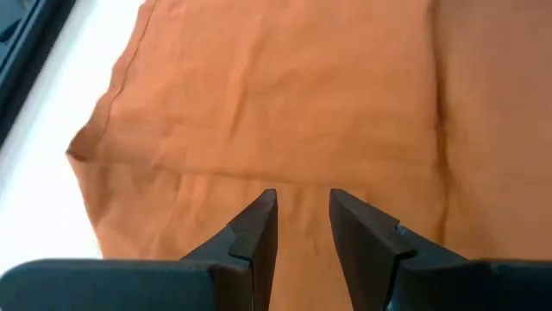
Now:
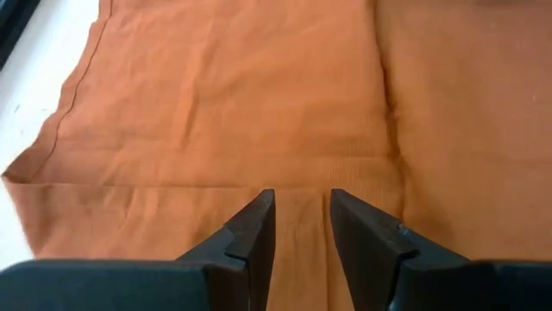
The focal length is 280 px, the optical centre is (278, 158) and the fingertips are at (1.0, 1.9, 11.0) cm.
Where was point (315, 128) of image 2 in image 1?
[363, 131]
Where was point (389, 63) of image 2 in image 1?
[444, 75]
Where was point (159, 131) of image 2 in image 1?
[208, 120]
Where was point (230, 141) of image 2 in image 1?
[277, 136]
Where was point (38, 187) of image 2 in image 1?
[95, 166]
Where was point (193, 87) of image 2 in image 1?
[242, 79]
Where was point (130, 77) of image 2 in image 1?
[179, 62]
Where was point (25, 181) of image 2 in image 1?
[84, 159]
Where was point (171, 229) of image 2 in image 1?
[218, 216]
